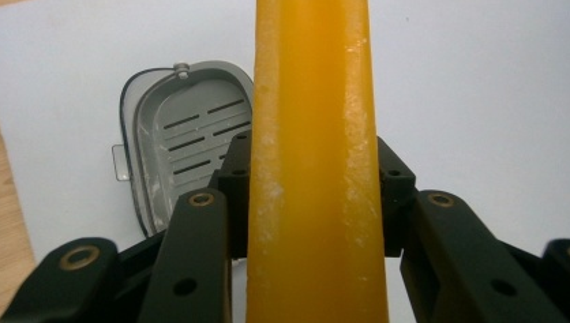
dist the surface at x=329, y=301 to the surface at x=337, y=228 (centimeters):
1.7
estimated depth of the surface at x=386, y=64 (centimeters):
27.5
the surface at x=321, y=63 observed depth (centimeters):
7.8
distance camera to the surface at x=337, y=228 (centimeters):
7.0
